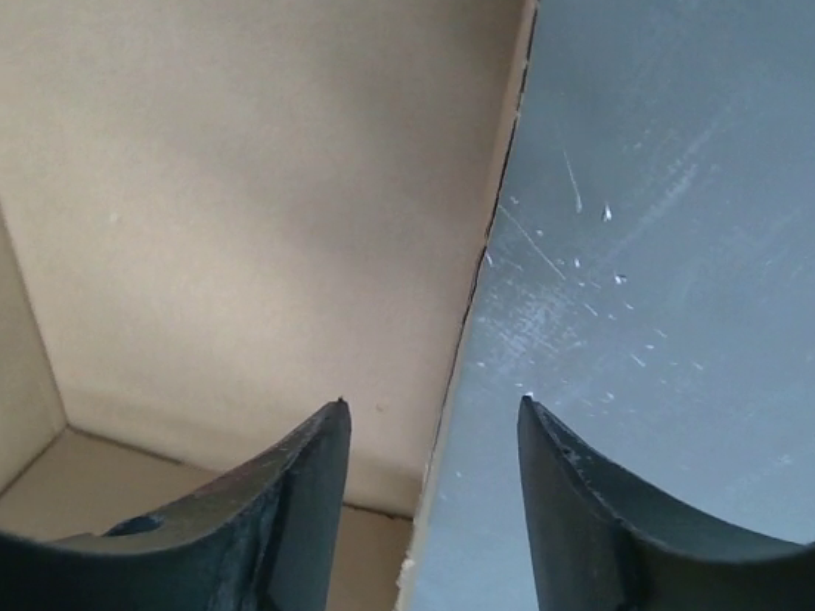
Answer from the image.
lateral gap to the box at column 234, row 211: left: 0.07 m
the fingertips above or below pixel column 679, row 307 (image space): below
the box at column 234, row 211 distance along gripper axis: 0.08 m
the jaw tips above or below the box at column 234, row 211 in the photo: below
